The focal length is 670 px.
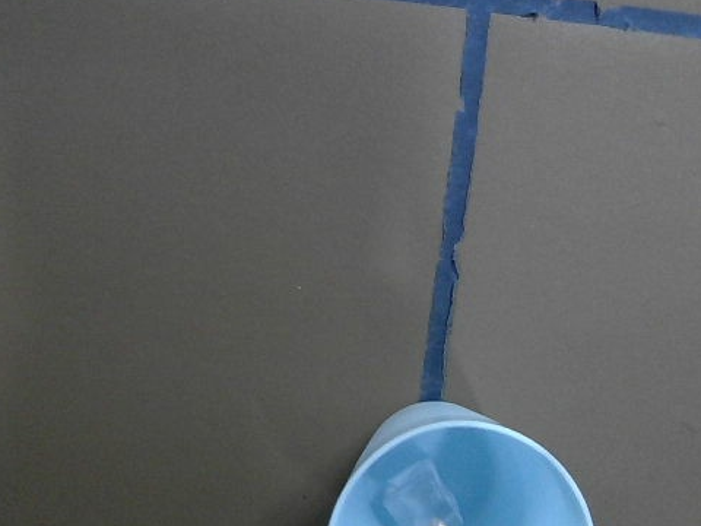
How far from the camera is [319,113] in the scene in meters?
0.274

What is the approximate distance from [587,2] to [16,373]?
276mm

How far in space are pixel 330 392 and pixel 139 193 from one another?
111 mm

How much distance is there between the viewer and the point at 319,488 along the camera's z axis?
0.896 feet

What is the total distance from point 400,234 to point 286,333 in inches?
2.40

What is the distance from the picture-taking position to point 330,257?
0.898 feet

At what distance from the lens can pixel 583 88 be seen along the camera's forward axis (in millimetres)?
271

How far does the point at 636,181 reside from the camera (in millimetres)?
270

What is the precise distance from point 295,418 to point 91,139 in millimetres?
139

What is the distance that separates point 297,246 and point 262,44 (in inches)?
3.27

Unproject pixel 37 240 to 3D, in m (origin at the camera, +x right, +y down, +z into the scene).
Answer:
(-0.126, -0.009, 0.278)

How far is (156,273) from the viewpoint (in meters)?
0.276

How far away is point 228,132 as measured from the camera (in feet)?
0.904

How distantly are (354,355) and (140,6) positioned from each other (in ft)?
0.543

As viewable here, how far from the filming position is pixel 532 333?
271 millimetres

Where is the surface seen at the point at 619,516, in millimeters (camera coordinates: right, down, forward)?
(109, 103, 269)

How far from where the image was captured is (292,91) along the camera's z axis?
275 millimetres

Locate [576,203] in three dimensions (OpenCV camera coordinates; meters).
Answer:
(0.092, -0.024, 0.271)
